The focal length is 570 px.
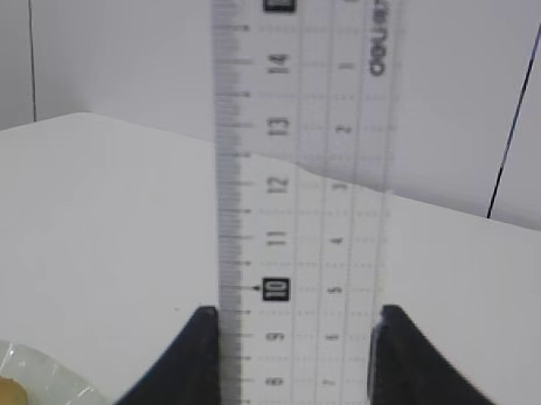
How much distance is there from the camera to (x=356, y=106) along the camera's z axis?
9.6 cm

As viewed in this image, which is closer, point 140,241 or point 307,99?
point 307,99

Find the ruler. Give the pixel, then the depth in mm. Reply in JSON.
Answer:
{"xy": [304, 213], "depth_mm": 102}

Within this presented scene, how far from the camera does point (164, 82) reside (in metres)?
0.931

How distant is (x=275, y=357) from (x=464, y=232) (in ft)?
2.125

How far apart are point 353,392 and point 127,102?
0.921m

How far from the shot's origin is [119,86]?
972 millimetres

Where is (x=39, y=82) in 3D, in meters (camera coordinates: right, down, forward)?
(-0.406, -0.212, 1.039)

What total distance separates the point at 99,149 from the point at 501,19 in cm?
57.7

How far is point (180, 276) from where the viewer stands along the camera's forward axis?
55.1cm

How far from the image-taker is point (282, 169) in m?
0.100

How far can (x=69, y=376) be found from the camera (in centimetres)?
33.3

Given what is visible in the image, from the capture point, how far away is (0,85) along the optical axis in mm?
1079

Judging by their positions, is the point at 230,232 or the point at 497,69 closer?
the point at 230,232

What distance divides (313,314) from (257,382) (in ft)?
0.062

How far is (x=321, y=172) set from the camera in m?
0.100

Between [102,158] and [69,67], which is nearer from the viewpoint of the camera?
[102,158]

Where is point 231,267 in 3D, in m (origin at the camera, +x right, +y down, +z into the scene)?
(-0.007, 0.012, 0.106)
